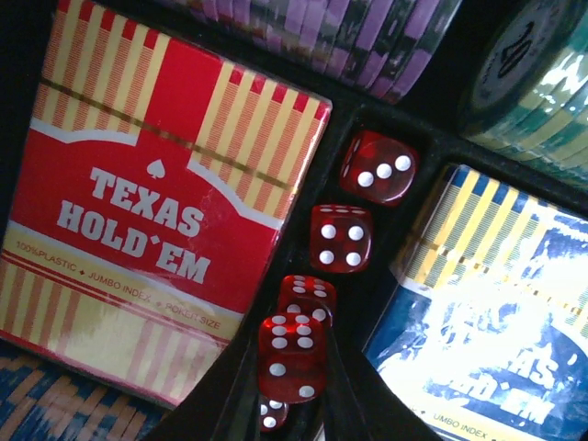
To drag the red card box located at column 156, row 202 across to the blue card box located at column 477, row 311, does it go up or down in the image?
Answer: down
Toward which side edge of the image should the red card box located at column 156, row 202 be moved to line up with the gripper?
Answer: right
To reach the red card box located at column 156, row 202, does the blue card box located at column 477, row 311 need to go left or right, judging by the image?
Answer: left
